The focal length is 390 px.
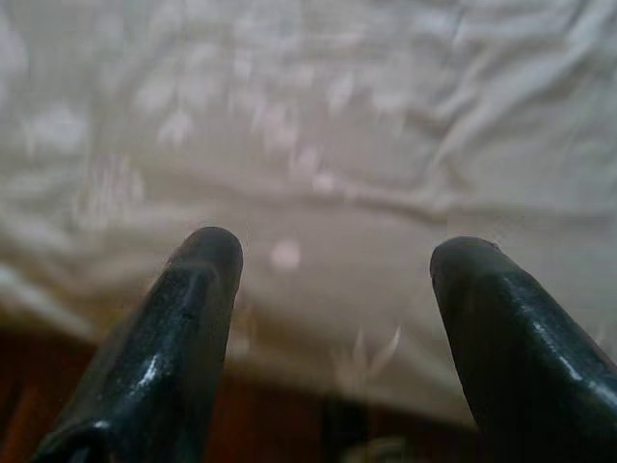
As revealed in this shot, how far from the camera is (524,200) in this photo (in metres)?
0.29

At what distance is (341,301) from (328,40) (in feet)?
0.74

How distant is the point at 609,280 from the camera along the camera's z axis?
270 millimetres

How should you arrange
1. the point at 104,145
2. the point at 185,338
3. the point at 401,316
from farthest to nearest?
the point at 104,145
the point at 401,316
the point at 185,338

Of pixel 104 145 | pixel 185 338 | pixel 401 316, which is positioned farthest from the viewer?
pixel 104 145

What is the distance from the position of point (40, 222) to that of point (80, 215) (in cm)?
3.2

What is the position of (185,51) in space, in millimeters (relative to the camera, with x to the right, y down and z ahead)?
(-106, -157, 338)

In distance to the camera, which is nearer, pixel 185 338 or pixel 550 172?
pixel 185 338

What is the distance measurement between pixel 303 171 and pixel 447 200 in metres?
0.11

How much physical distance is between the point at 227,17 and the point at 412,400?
35.6cm

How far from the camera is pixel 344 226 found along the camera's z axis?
28.9 centimetres

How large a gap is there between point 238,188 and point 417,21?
21.9cm

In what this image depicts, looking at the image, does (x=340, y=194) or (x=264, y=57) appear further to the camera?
(x=264, y=57)

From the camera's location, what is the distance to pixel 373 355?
0.900 feet

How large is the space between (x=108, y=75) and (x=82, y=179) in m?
0.10

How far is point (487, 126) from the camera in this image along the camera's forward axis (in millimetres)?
307

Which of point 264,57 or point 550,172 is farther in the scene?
point 264,57

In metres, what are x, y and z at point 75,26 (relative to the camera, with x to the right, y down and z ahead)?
(-0.208, -0.185, 0.348)

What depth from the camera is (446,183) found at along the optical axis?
29.5 cm

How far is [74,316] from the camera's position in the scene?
30.3cm

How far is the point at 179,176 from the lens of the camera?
30.4 cm

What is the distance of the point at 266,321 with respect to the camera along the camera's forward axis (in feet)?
0.92

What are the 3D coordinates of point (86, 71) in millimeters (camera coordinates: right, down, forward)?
(-191, -138, 335)
